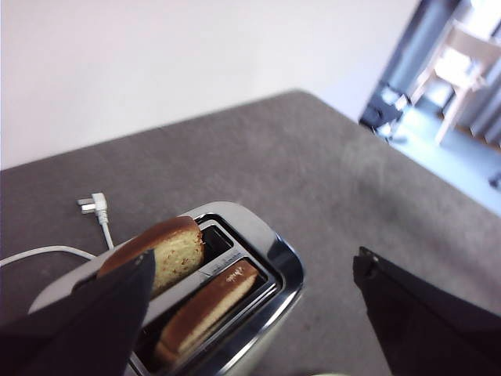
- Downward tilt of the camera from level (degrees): 40
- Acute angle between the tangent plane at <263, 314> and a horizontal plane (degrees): 0
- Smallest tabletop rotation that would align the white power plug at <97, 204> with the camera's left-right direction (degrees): 53
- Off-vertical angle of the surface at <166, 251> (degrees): 10
